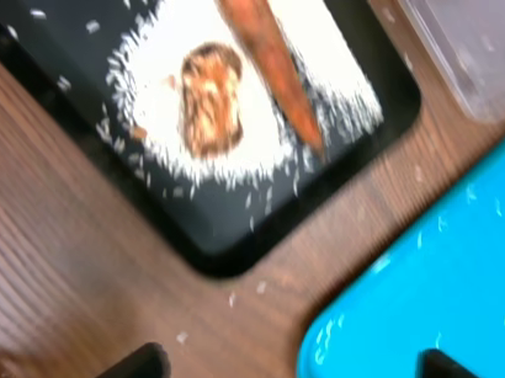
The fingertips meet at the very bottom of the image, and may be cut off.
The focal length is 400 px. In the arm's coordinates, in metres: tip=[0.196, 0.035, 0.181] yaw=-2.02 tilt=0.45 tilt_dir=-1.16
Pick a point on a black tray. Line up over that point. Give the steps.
Black tray: pixel (222, 241)
Spot straight below the gripper: (208, 240)
Gap right in the image ≈ 0.009 m
Gap up in the image ≈ -0.001 m
Image right, in the arm's axes = (cos(yaw), sin(yaw)) = (cos(-2.02), sin(-2.02)) = (-0.434, -0.901)
Image up, in the arm's axes = (-sin(yaw), cos(yaw)) = (0.901, -0.434)
Move = gap right × image right + gap up × image up = 0.009 × (-0.434, -0.901) + (-0.001) × (0.901, -0.434) = (-0.005, -0.008) m
Goal = tip + move = (0.196, 0.035) + (-0.005, -0.008) = (0.191, 0.027) m
Length of the move = √((-0.005)² + (-0.008)²) = 0.009 m
Lined up before moving (within 0.02 m)? 0.009 < 0.02, so yes
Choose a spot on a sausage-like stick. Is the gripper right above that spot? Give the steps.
Sausage-like stick: pixel (265, 38)
Spot straight below the gripper: (208, 240)
Gap right in the image ≈ 0.037 m
Gap up in the image ≈ 0.133 m
Image right, in the arm's axes = (cos(yaw), sin(yaw)) = (cos(-2.02), sin(-2.02)) = (-0.434, -0.901)
Image up, in the arm's axes = (-sin(yaw), cos(yaw)) = (0.901, -0.434)
Move = gap right × image right + gap up × image up = 0.037 × (-0.434, -0.901) + 0.133 × (0.901, -0.434) = (0.104, -0.091) m
Goal = tip + move = (0.196, 0.035) + (0.104, -0.091) = (0.300, -0.056) m
Length of the move = √(0.104² + (-0.091)²) = 0.138 m
Lined up (within 0.02 m)? 0.138 ≥ 0.02, so no
